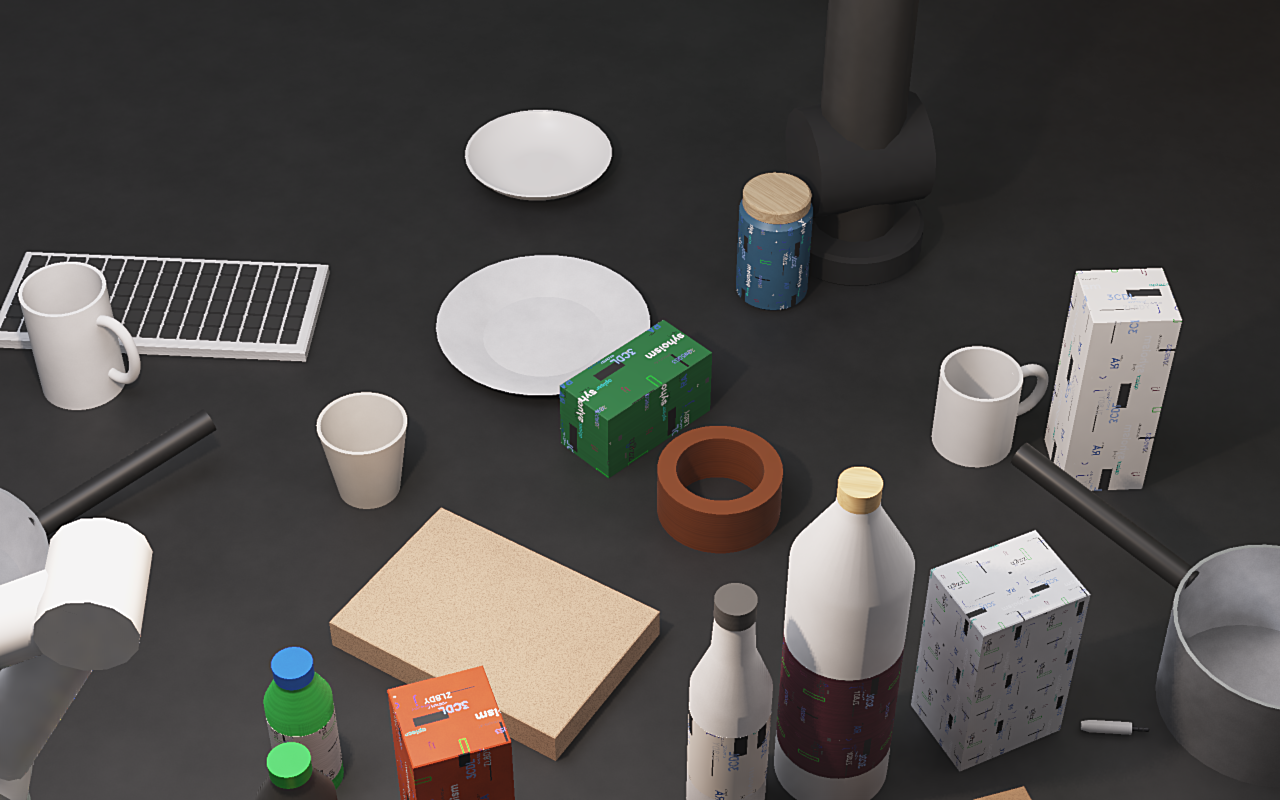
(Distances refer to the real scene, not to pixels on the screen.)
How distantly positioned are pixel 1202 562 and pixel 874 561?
364mm

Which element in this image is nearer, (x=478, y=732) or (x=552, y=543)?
(x=478, y=732)

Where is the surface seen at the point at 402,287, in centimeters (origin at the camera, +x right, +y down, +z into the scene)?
(-23.2, -11.0, 205.4)

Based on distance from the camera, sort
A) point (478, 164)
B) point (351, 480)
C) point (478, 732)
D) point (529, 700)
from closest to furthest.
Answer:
1. point (478, 732)
2. point (529, 700)
3. point (351, 480)
4. point (478, 164)

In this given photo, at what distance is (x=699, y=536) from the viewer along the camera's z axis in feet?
5.865

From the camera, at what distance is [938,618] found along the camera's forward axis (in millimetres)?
1581

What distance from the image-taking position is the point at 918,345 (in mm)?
1995

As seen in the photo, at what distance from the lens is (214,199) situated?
2.156 m

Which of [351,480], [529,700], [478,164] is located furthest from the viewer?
[478,164]

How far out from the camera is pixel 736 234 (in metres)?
2.117

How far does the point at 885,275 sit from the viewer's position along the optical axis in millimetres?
2052

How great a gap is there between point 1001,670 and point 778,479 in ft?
1.011

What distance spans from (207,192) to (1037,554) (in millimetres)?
1003

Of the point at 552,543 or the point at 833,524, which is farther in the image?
the point at 552,543

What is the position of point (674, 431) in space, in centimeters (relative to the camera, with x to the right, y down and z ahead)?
(3.1, 2.9, 190.1)

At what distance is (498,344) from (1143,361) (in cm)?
60.2

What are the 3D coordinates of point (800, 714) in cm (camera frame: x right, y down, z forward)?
(11.8, 23.1, 154.3)

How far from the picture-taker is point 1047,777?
5.336ft

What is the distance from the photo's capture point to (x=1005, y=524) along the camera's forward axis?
182.4cm

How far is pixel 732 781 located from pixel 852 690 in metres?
0.118

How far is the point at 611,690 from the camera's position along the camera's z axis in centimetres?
168.3

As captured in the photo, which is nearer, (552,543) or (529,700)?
(529,700)

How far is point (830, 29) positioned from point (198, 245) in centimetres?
66.7
